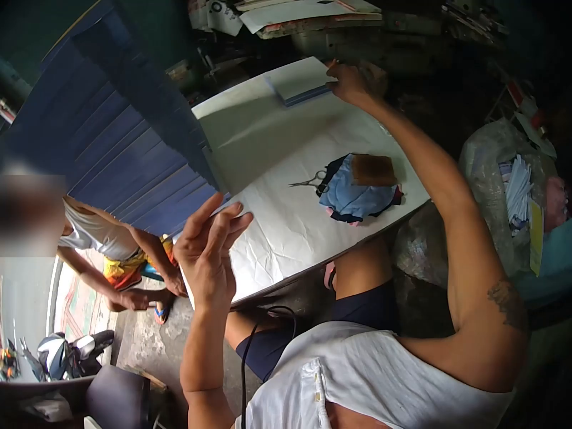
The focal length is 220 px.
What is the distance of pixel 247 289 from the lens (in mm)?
408

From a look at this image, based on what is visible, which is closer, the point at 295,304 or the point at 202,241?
the point at 202,241

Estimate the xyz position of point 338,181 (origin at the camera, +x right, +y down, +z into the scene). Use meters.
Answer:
(0.111, -0.068, 0.446)

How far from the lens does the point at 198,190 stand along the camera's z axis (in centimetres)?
37.7

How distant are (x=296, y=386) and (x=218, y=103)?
0.70 m

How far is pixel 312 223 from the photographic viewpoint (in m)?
0.43

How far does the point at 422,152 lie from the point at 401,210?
0.466 feet

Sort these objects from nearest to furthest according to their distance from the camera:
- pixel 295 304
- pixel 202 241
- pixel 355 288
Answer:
pixel 202 241, pixel 355 288, pixel 295 304

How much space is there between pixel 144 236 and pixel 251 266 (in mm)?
451

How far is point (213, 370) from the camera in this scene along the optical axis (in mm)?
286

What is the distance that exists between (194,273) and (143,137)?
7.22 inches

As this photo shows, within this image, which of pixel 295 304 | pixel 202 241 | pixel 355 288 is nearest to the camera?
pixel 202 241

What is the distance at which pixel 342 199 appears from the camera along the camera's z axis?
0.43 m

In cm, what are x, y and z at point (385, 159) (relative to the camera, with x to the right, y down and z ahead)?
(21.3, -11.5, 42.2)

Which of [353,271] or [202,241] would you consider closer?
[202,241]

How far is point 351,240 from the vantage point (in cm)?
40.9

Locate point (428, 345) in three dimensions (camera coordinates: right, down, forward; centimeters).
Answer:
(17.3, 15.2, 18.2)

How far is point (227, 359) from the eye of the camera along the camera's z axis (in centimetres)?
97.0

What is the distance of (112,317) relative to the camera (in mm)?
1616

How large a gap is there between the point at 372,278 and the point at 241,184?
0.37 m

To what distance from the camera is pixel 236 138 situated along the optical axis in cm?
53.1

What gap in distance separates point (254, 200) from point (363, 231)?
0.772 feet
